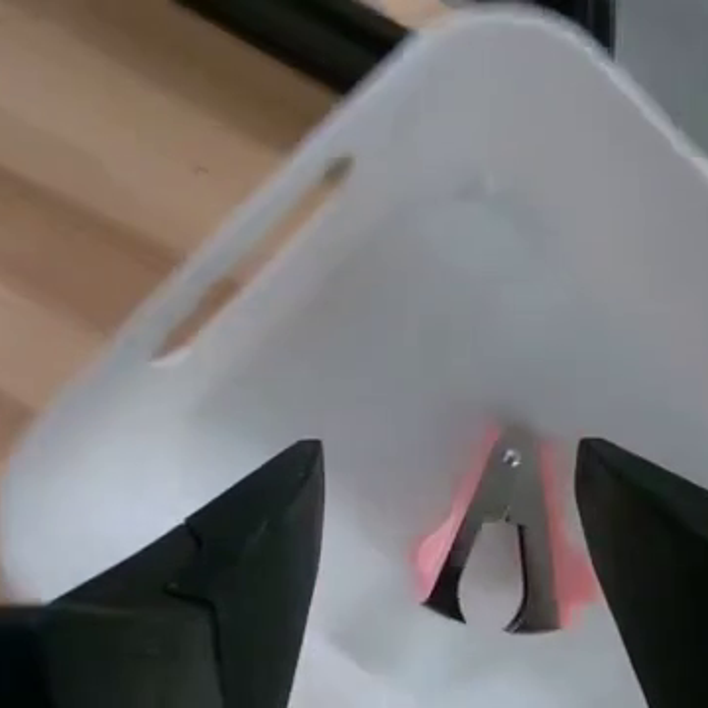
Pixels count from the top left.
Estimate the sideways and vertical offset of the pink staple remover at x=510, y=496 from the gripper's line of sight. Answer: 0.9 in right / 1.9 in down
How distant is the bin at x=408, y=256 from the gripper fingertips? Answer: 3.5 in
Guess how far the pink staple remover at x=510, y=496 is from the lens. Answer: 7.3 in
